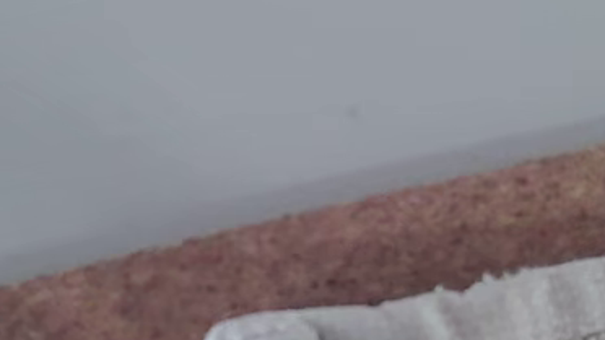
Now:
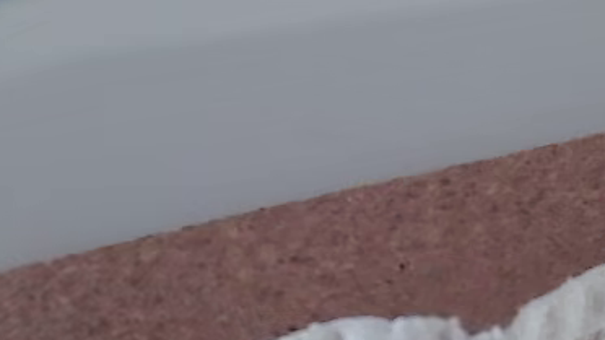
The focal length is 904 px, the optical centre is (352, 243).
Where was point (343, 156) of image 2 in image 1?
[392, 148]
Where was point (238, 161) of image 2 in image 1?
[256, 154]
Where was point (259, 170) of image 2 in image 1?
[284, 165]
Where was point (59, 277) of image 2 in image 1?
[29, 305]
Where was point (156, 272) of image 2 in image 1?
[153, 299]
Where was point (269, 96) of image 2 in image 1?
[295, 70]
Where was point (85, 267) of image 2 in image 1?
[61, 293]
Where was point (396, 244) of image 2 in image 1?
[460, 263]
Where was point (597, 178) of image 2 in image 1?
out of view
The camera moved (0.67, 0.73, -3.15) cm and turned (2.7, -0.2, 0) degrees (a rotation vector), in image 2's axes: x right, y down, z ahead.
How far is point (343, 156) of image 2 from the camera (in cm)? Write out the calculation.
Match in image 1: (392, 148)
Lens distortion: small
Corrected for the turn = (392, 148) rotated by (-2.7, 0.2, 0) degrees = (395, 191)
Shift in x = 395 - 343 = 52 px
Pixels from centre = 395 - 352 = 43 px
Depth = (focal length · move right - pixels from centre · move ahead) / shift = (904 · 0.67 - 43 · (-3.15)) / 52 = (605.68 - (-135.45)) / 52 = 741.13 / 52 = 14.3 cm
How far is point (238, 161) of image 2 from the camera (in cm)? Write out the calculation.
Match in image 1: (256, 154)
Lens distortion: small
Corrected for the turn = (256, 154) rotated by (-2.7, 0.2, 0) degrees = (260, 197)
Shift in y = 197 - 161 = 36 px
Pixels from centre = 197 - 243 = -46 px
Depth = (focal length · move down - pixels from centre · move ahead) / shift = (904 · 0.73 - (-46) · (-3.15)) / 36 = (659.92 - 144.9) / 36 = 515.02 / 36 = 14.3 cm
